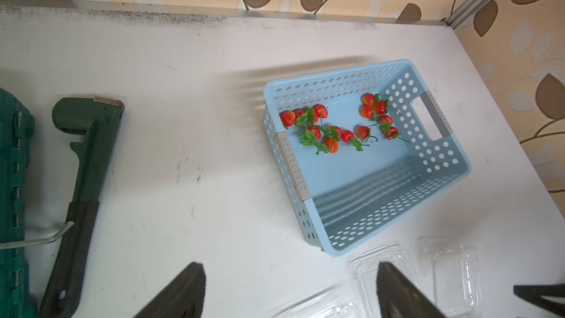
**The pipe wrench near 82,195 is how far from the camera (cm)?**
22.7 cm.

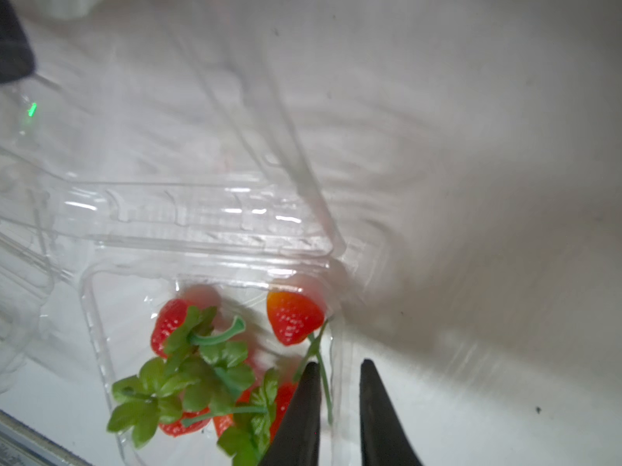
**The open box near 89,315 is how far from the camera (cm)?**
14.0 cm.

